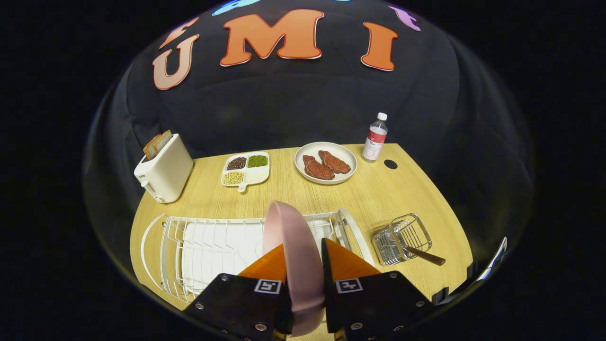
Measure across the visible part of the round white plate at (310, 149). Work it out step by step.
Physical span ≈ 20.1 cm
Edges: (294, 158), (356, 168)
Span in the image = √((356 - 294)² + (168 - 158)²) = 63 px
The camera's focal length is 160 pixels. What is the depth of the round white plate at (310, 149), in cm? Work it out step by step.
Depth = focal length × physical span / span in the image = 160 × 20.1 / 63 = 51.0 cm
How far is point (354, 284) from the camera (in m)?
0.060
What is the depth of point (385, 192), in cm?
41.4
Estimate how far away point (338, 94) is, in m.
0.494
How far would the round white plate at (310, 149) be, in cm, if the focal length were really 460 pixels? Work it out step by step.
Depth = focal length × physical span / span in the image = 460 × 20.1 / 63 = 146.8 cm
